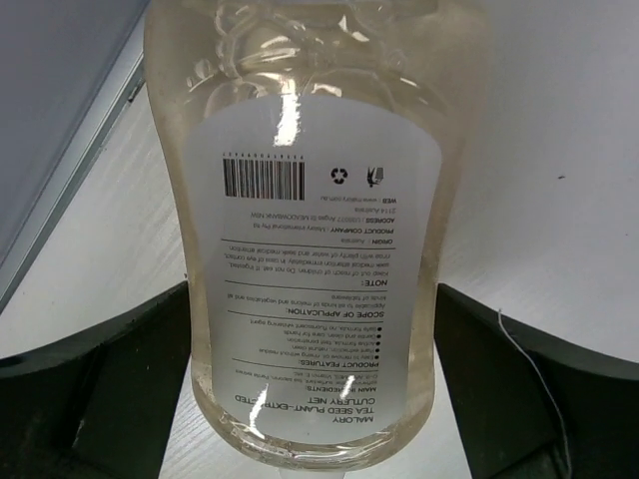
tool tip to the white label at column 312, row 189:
0.060 m
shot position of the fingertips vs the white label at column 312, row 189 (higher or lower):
lower
